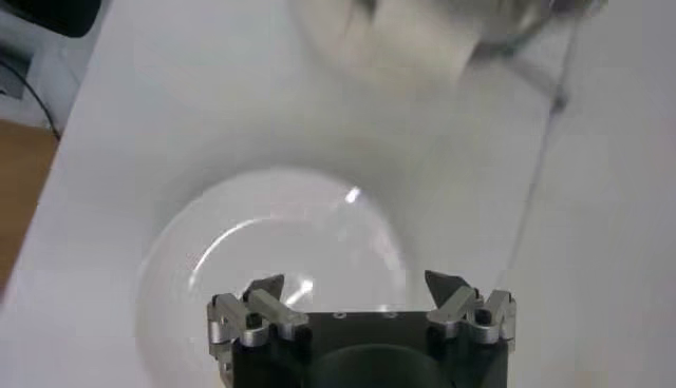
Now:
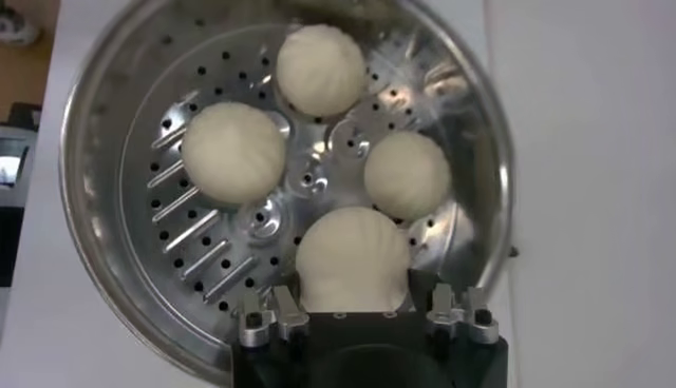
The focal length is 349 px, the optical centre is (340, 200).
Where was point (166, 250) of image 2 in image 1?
out of view
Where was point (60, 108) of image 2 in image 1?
out of view
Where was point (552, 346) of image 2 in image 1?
[563, 194]
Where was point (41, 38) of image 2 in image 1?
out of view
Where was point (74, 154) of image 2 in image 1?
out of view
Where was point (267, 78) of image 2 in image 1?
out of view
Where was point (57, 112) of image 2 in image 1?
out of view
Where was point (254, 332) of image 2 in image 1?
on the gripper
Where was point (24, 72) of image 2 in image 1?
out of view
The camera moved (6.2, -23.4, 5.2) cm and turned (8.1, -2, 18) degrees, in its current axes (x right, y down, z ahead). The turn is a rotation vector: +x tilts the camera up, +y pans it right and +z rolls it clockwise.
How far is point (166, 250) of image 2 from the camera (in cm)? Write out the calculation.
Same point in image 1: out of view, so can't triangulate
Depth ≈ 25.3 cm
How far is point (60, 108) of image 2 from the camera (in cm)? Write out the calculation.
Same point in image 1: out of view, so can't triangulate
Depth ≈ 39.4 cm
